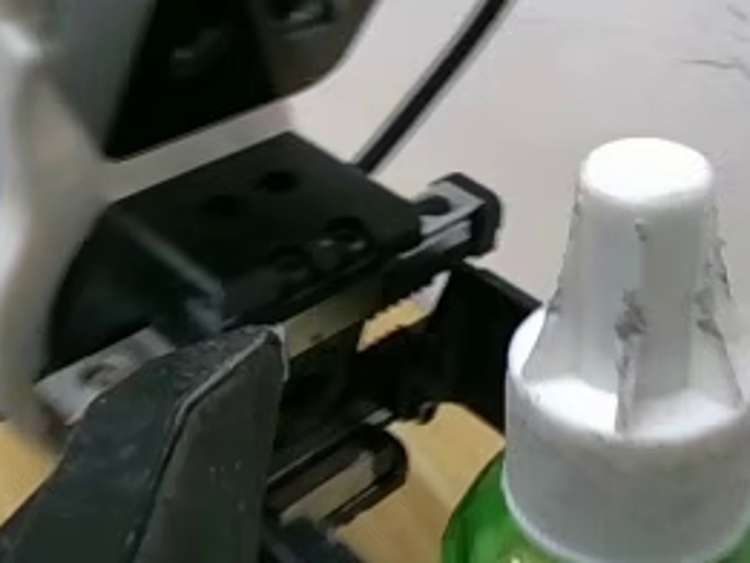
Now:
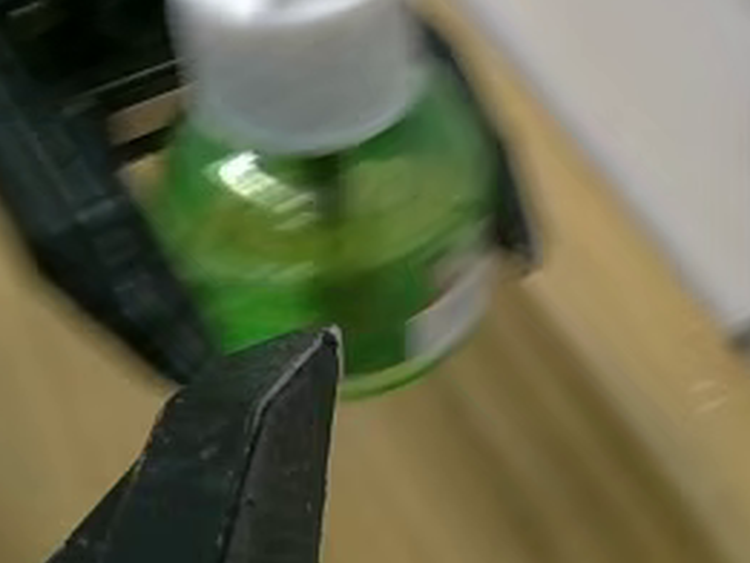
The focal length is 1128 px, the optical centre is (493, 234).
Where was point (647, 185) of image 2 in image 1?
hidden
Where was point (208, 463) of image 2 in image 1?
on the gripper
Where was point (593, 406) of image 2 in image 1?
out of view
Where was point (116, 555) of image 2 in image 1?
on the gripper
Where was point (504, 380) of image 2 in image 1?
out of view
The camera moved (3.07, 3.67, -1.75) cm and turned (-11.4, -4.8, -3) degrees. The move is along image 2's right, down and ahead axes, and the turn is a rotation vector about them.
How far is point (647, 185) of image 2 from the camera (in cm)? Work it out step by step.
In image 1: hidden, so can't triangulate
Estimated depth ≈ 49.0 cm
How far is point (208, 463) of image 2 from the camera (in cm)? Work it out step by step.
In image 1: it moves with the camera, so can't triangulate
Estimated depth ≈ 7.4 cm
